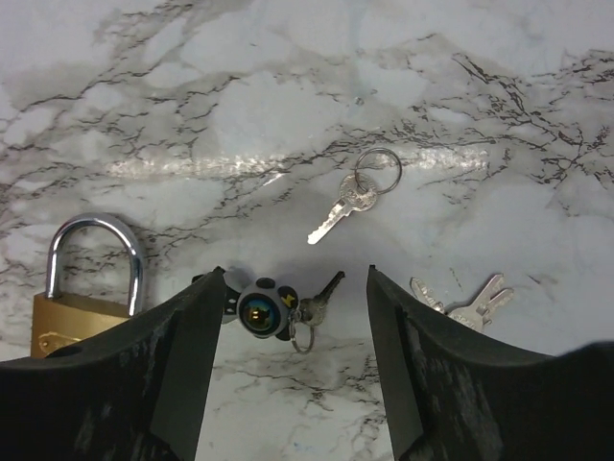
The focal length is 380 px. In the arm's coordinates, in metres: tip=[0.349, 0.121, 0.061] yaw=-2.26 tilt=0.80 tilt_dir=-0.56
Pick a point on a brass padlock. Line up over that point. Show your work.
Brass padlock: pixel (77, 307)
Spot straight below the gripper: (310, 263)
Gap right in the image ≈ -0.123 m
Gap up in the image ≈ -0.022 m
Image right, in the arm's axes = (cos(yaw), sin(yaw)) = (cos(-2.26), sin(-2.26)) = (-0.636, -0.772)
Image up, in the arm's axes = (-sin(yaw), cos(yaw)) = (0.772, -0.636)
Move = gap right × image right + gap up × image up = -0.123 × (-0.636, -0.772) + (-0.022) × (0.772, -0.636) = (0.061, 0.109) m
Goal = tip + move = (0.349, 0.121) + (0.061, 0.109) = (0.410, 0.230) m
Length of the move = √(0.061² + 0.109²) = 0.125 m
Lined up to begin with (within 0.02 m)? 0.125 ≥ 0.02, so no
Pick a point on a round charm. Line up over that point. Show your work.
Round charm: pixel (264, 309)
Spot straight below the gripper: (310, 263)
Gap right in the image ≈ -0.019 m
Gap up in the image ≈ -0.019 m
Image right, in the arm's axes = (cos(yaw), sin(yaw)) = (cos(-2.26), sin(-2.26)) = (-0.636, -0.772)
Image up, in the arm's axes = (-sin(yaw), cos(yaw)) = (0.772, -0.636)
Move = gap right × image right + gap up × image up = -0.019 × (-0.636, -0.772) + (-0.019) × (0.772, -0.636) = (-0.003, 0.027) m
Goal = tip + move = (0.349, 0.121) + (-0.003, 0.027) = (0.346, 0.148) m
Length of the move = √((-0.003)² + 0.027²) = 0.027 m
Lined up to begin with (within 0.02 m)? 0.027 ≥ 0.02, so no
